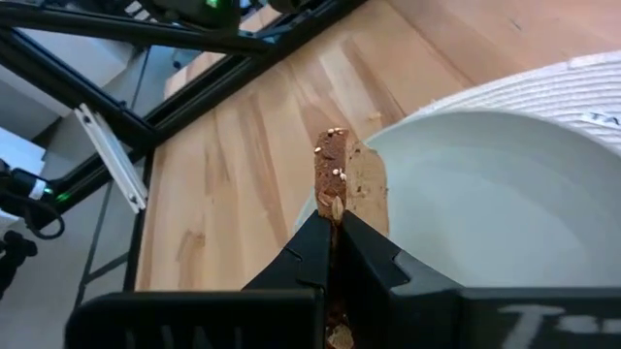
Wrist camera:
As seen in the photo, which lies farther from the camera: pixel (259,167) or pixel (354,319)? pixel (259,167)
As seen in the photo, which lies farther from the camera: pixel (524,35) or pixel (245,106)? pixel (245,106)
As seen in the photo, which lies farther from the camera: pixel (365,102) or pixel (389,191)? pixel (365,102)
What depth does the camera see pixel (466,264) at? 18.2 cm
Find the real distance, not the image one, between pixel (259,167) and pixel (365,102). 12.8 cm
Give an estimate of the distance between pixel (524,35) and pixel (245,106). 30.8 cm
